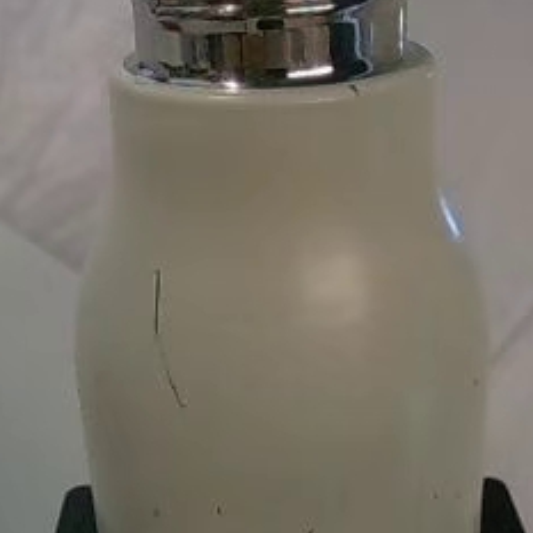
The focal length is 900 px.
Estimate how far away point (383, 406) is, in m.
0.123
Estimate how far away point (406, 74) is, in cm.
11.9
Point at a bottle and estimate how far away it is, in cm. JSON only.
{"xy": [282, 348], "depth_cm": 11.8}
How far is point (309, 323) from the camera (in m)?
0.118
